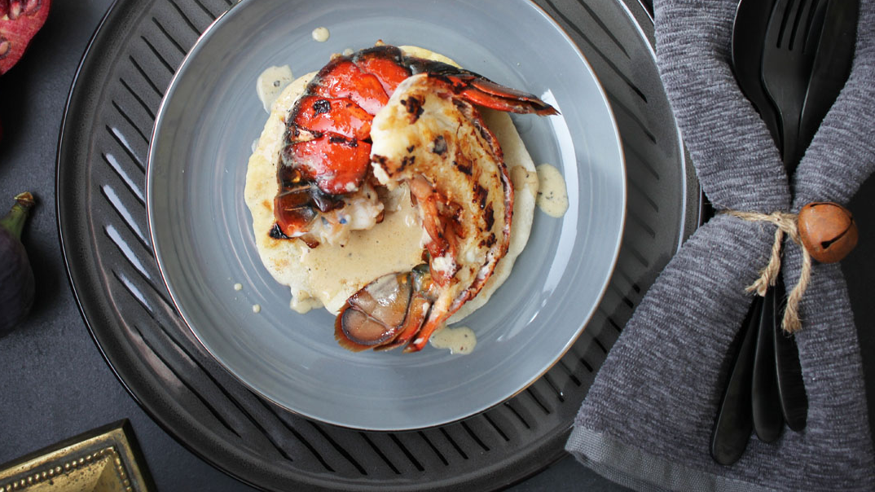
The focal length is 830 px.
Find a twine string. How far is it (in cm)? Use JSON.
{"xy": [776, 261], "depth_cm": 36.6}
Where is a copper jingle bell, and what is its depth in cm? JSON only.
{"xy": [827, 231], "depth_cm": 35.3}
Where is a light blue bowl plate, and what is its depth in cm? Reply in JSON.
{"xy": [236, 120], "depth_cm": 40.5}
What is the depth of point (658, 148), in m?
0.397
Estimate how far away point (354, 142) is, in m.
0.373
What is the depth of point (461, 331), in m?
0.398
